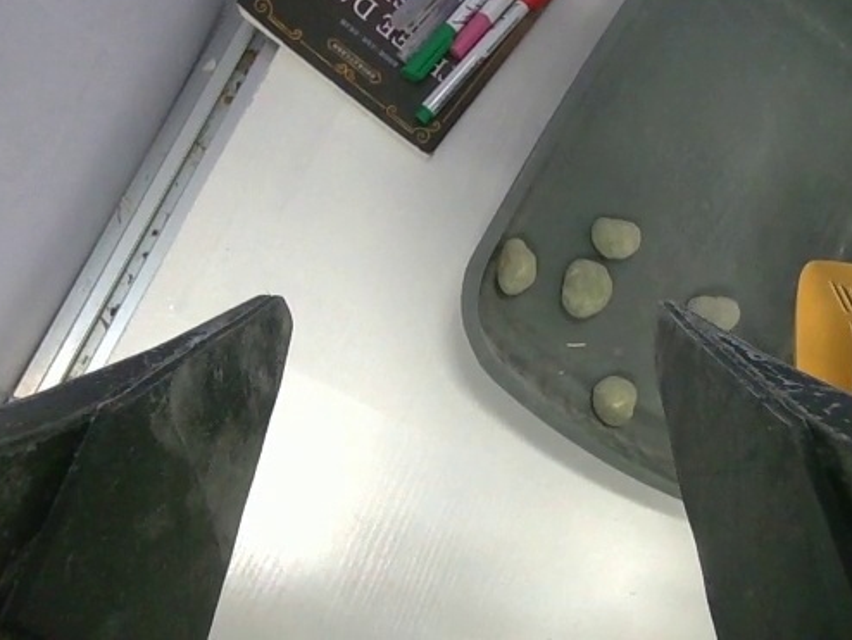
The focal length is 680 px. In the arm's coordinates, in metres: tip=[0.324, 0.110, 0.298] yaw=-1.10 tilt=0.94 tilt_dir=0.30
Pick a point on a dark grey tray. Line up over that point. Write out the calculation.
Dark grey tray: pixel (775, 109)
Where the gripper would land: (406, 281)
Error right in the picture ≈ 0.262 m
Error up in the picture ≈ 0.119 m
Picture right, in the arm's axes = (cos(yaw), sin(yaw)) = (cos(-1.10), sin(-1.10)) = (0.454, -0.891)
Picture up, in the arm's axes = (-sin(yaw), cos(yaw)) = (0.891, 0.454)
Move = error right × picture right + error up × picture up = 0.262 × (0.454, -0.891) + 0.119 × (0.891, 0.454) = (0.225, -0.179) m
Target = tip + move = (0.324, 0.110) + (0.225, -0.179) = (0.549, -0.069) m
Length of the move = √(0.225² + (-0.179)²) = 0.288 m
Already lined up (within 0.02 m)? 0.288 ≥ 0.02, so no
